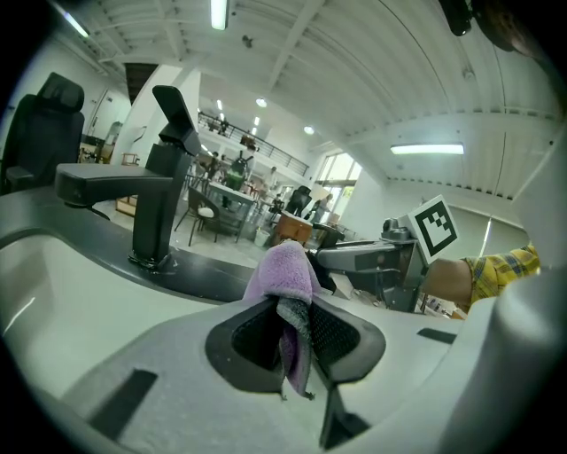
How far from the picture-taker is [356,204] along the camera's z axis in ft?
13.883

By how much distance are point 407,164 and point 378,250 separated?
3.761 metres

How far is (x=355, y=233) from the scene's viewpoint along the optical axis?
12.830ft

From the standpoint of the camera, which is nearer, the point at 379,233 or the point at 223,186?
the point at 223,186

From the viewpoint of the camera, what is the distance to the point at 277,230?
2539 millimetres

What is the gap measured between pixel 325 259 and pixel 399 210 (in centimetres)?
416.9

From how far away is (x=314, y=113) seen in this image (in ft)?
7.341

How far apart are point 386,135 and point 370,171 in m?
1.446

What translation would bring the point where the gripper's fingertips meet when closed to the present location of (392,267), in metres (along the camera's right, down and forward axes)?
(0.123, -0.003, 0.032)

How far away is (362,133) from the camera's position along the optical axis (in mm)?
2208

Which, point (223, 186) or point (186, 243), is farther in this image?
point (223, 186)

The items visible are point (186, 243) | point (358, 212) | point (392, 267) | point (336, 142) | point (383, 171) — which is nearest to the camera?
point (392, 267)

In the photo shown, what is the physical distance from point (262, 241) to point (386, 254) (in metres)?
2.409

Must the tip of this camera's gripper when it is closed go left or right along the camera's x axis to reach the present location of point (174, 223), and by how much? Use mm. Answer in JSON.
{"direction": "left", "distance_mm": 1772}

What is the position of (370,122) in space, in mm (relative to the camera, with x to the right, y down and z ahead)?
(1504, -1928, 1873)

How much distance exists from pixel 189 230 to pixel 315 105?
3.167 metres

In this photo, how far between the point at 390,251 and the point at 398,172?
4.175 metres

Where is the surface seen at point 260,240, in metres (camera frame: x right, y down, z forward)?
(-0.536, 0.250, 2.447)

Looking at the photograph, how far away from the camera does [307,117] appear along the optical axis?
2.262m

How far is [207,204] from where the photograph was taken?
1448 millimetres

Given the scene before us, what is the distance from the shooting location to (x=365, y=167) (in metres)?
3.053

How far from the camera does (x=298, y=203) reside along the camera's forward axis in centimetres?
289.6

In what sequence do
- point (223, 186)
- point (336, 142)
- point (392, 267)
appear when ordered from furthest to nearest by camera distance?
point (336, 142)
point (223, 186)
point (392, 267)

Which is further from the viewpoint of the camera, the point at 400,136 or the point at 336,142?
the point at 336,142

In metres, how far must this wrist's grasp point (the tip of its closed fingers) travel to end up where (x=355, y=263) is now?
0.087

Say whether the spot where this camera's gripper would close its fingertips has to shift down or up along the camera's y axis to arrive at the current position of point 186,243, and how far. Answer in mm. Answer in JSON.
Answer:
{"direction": "down", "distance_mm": 149}

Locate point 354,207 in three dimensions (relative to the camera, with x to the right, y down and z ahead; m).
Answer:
(2.226, -0.687, 4.262)
